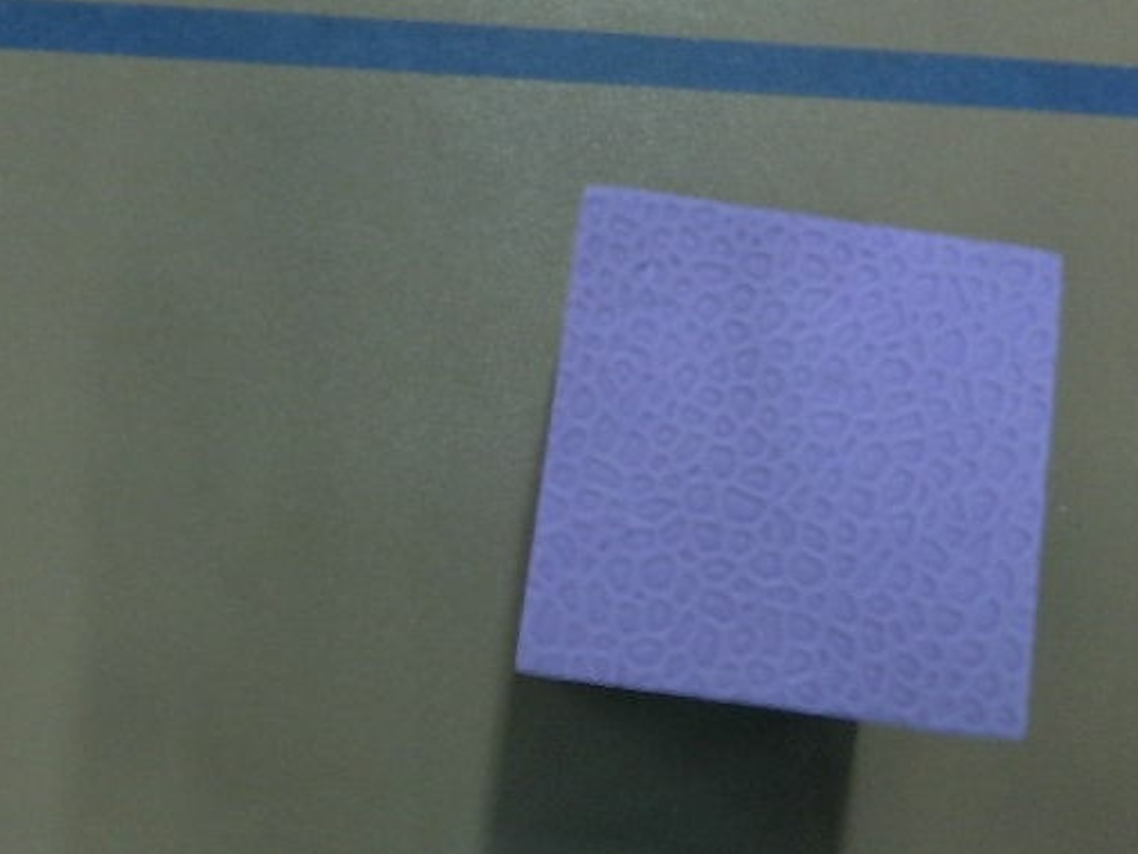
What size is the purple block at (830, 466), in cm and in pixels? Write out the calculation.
Actual size: about 6.0 cm
Edge pixels: (552, 428), (1043, 496)
Size in the image = sqrt((1043 - 552)^2 + (496 - 428)^2) = 496 px
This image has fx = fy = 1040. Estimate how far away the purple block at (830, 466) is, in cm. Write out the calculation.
Distance = focal length * actual size / size in the image = 1040 * 6.0 / 496 = 12.6 cm
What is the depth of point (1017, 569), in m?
0.124
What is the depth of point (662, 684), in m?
0.121
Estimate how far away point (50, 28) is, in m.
0.192
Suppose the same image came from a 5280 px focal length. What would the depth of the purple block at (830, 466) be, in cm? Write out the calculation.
Distance = focal length * actual size / size in the image = 5280 * 6.0 / 496 = 63.9 cm
